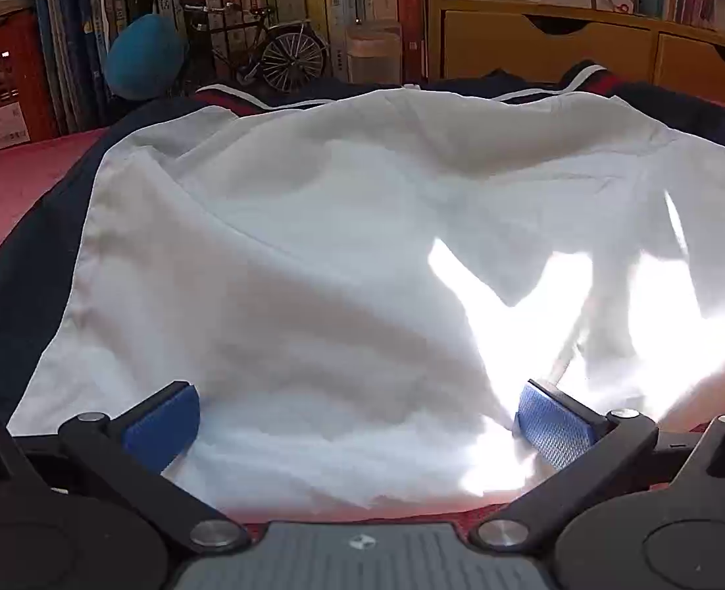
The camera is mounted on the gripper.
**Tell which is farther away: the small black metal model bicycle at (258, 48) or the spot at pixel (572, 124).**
small black metal model bicycle at (258, 48)

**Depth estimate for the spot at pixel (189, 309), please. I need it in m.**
0.154

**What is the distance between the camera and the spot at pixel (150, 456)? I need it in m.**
0.102

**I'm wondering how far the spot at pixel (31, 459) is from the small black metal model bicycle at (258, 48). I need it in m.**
0.425

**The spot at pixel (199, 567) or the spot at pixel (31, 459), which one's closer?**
spot at pixel (199, 567)

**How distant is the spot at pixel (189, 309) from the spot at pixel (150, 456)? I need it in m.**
0.061

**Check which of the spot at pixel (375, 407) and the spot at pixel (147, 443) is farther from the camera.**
spot at pixel (375, 407)

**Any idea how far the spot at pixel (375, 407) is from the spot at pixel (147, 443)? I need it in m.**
0.070

